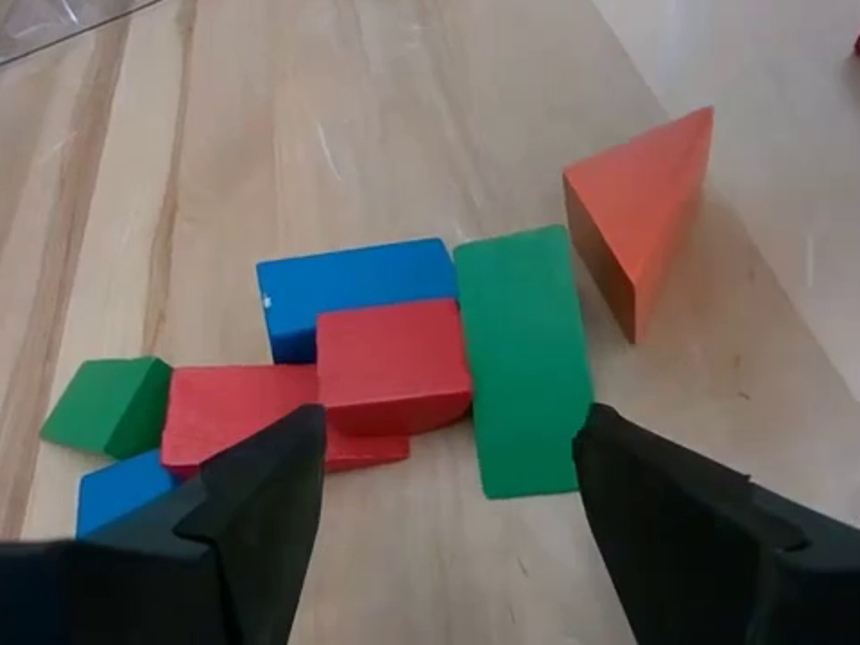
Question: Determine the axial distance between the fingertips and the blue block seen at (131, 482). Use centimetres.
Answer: Estimated 3.5 centimetres.

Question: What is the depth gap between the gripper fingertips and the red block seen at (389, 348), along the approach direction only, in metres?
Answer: 0.043 metres from the fingertips.

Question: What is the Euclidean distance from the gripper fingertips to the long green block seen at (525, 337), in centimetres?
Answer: Close to 4.5 centimetres.

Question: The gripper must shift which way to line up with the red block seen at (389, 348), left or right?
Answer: The answer is left.

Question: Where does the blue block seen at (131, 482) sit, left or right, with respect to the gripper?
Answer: I'm going with left.

